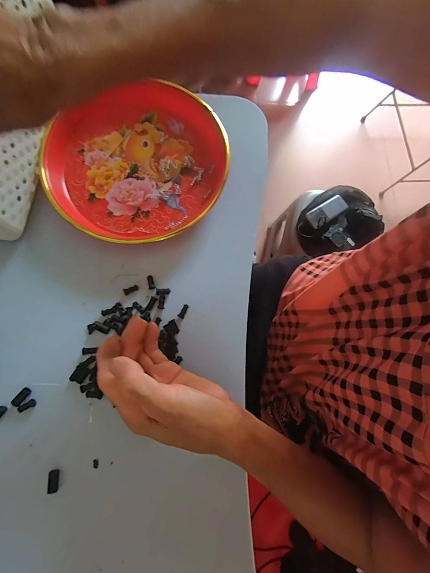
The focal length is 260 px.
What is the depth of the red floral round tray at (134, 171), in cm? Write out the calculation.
Opposite edges: (38, 161), (230, 161)
True size ≈ 24.2 cm
Size in the image = 230 − 38 = 192 px
Depth = focal length × true size / size in the image = 260 × 24.2 / 192 = 32.8 cm
